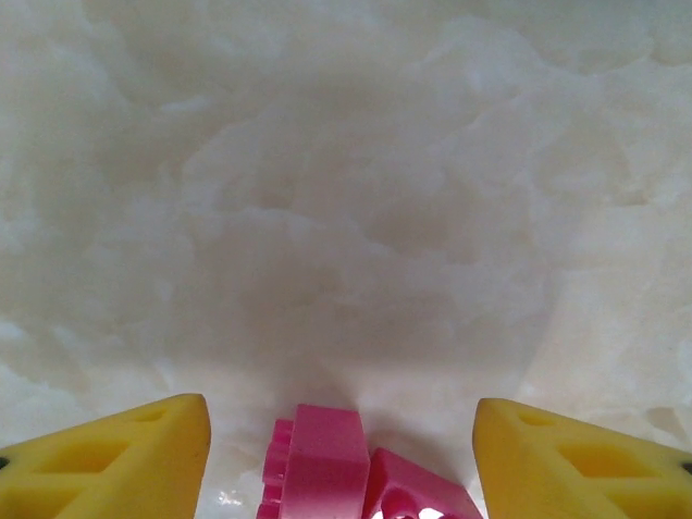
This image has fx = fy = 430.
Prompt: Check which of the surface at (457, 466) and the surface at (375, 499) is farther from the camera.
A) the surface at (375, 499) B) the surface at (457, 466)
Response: B

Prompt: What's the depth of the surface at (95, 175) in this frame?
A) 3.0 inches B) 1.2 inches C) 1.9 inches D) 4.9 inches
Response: D

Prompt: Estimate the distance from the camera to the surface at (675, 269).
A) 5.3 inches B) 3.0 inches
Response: A

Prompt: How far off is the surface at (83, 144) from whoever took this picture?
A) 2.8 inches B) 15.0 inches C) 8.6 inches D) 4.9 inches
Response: D

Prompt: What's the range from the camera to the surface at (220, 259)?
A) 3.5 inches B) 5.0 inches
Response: B

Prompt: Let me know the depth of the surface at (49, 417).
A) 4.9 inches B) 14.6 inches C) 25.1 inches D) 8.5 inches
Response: A

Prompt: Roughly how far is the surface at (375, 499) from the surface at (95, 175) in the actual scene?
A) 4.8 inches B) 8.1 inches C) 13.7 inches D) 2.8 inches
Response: A

